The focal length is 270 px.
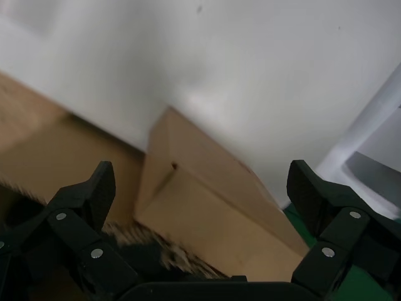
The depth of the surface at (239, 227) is 8 inches.
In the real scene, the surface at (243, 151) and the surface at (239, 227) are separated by 9 inches, point to point.
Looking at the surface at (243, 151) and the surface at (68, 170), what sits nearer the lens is the surface at (68, 170).
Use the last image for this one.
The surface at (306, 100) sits 16 inches from the camera.
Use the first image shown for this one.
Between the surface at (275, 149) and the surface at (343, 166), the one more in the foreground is the surface at (275, 149).
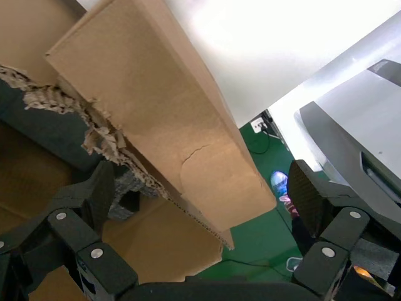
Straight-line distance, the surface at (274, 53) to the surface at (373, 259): 12 inches.
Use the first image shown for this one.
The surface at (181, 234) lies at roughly 8 inches from the camera.
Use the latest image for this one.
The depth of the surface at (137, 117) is 6 inches.
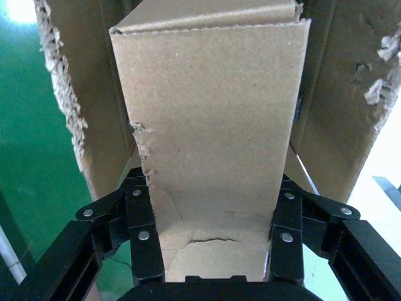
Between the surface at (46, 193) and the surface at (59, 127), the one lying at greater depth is the surface at (46, 193).
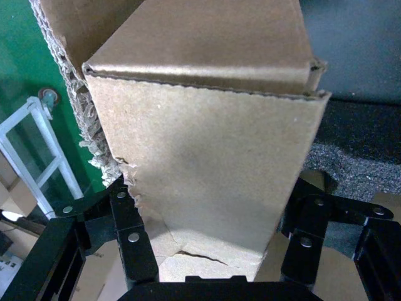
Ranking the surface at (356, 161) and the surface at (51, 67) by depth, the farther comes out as the surface at (51, 67).
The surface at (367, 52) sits 12 inches from the camera.
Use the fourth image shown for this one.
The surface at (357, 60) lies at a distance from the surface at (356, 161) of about 5 inches.
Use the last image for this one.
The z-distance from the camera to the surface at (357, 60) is 12 inches.
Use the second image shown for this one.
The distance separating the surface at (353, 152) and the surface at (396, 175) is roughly 4 inches.
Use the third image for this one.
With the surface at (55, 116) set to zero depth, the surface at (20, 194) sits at 9 inches.
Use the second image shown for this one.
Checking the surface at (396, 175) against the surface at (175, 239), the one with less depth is the surface at (175, 239).
